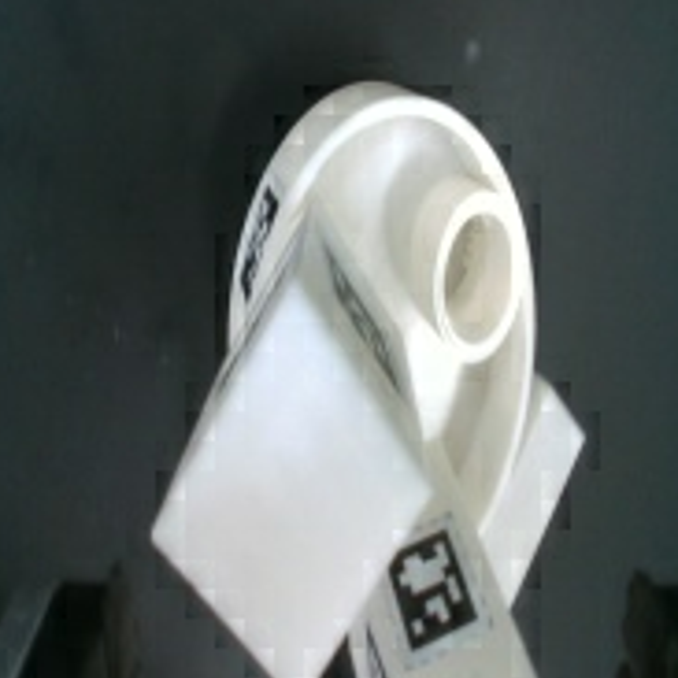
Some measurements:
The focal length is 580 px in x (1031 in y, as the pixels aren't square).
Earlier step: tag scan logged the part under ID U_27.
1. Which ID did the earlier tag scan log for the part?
The tag scan logged the part under ID U_27.
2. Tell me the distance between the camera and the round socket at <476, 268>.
It's roughly 0.214 m from the lens.
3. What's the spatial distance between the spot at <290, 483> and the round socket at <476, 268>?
Close to 0.130 m.
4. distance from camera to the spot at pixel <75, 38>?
0.173 m, roughly.
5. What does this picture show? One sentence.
A close-up from above of overlapping white parts with black-and-white fiducial tags, resting on a dark surface.
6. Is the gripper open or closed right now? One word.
Open
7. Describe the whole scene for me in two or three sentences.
Several white parts are piled together on a dark surface, including a rounded piece with a raised rim and a hollow round tube, and blocky pieces with flat faces. Black-and-white square fiducial markers are stuck on some of them. Dark, blurry gripper fingers show at the lower left and right edges.
